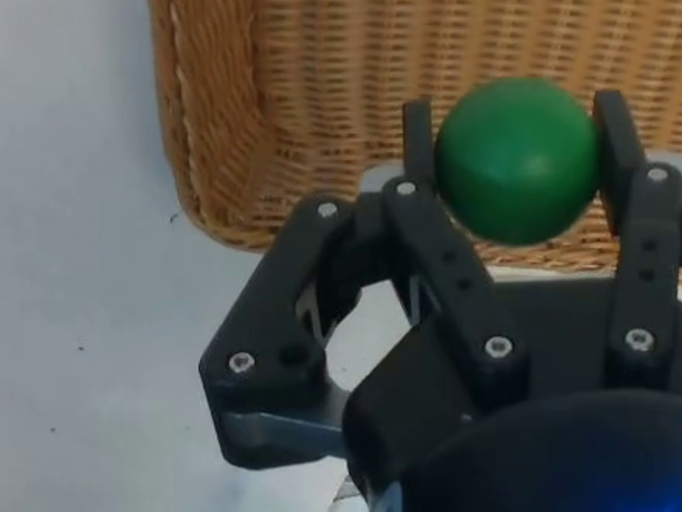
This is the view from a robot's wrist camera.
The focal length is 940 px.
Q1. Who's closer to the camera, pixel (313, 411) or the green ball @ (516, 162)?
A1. pixel (313, 411)

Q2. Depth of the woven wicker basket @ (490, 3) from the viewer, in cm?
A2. 40.7 centimeters

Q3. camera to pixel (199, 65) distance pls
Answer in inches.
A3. 15.3 inches

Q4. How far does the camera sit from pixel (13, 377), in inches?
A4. 23.8 inches

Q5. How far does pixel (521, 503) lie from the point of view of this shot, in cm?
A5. 10.8 centimeters

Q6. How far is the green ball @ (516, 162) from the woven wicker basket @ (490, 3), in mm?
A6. 229 millimeters

